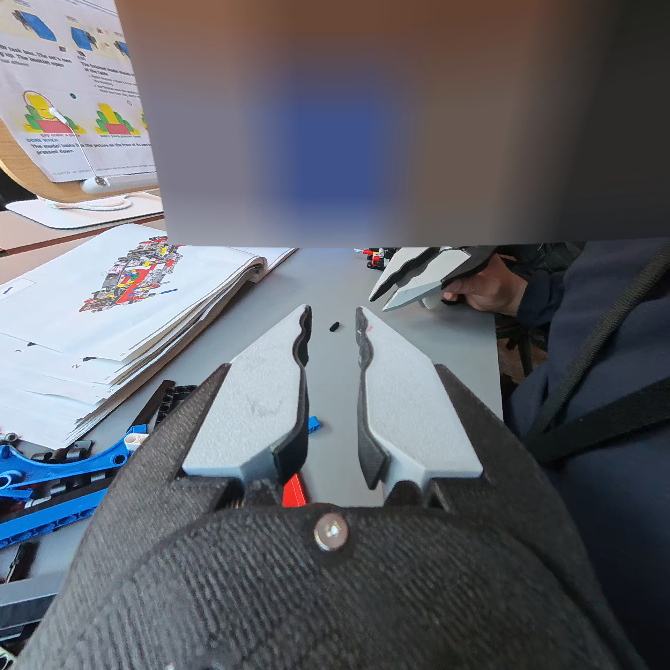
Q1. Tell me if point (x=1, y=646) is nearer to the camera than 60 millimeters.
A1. No

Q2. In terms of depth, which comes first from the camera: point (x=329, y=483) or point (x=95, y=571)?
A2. Point (x=95, y=571)

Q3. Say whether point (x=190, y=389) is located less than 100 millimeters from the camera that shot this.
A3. No

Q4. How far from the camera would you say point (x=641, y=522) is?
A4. 139 millimeters

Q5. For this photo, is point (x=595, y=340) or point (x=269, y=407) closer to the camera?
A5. Point (x=269, y=407)

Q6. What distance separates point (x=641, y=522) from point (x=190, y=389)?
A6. 279 millimeters

